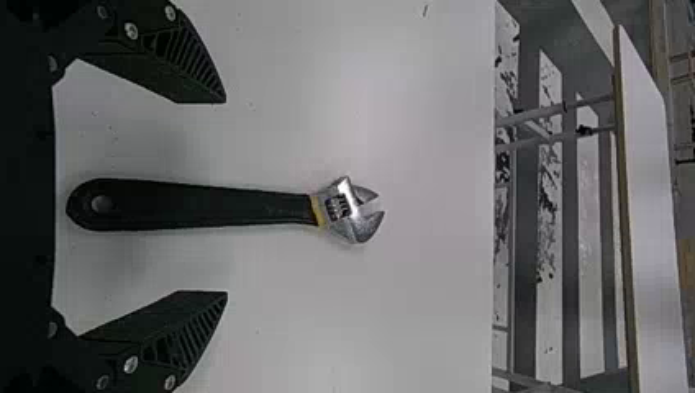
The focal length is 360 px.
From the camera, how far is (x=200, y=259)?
0.200 metres

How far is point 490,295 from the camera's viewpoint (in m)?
0.396

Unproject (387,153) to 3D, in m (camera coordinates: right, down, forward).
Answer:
(0.030, -0.036, 0.308)

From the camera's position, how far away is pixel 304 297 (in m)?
0.242

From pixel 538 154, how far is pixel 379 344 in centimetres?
243.7

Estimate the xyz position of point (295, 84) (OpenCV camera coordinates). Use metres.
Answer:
(-0.040, -0.079, 0.252)

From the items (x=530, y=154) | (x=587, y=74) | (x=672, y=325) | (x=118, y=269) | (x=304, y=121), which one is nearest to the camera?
(x=118, y=269)

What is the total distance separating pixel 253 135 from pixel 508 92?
2.254m

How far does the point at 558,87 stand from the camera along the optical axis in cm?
271.9

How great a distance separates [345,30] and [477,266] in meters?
0.271

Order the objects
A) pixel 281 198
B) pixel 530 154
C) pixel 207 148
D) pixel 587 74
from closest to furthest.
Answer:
pixel 207 148 < pixel 281 198 < pixel 530 154 < pixel 587 74

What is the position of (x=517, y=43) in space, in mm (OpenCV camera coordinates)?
(1070, -990, 2306)

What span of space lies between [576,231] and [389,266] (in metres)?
2.911

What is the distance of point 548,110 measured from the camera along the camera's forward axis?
1.231 m

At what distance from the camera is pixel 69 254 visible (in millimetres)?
163

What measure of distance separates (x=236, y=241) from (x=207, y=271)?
24 mm

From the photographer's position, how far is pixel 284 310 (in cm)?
23.1

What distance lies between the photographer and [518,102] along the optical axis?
2.233m

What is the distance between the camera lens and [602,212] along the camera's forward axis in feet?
10.280

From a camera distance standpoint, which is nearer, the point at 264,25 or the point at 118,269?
the point at 118,269

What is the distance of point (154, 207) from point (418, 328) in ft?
0.774

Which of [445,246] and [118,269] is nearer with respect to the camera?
[118,269]

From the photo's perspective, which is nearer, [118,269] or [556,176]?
[118,269]
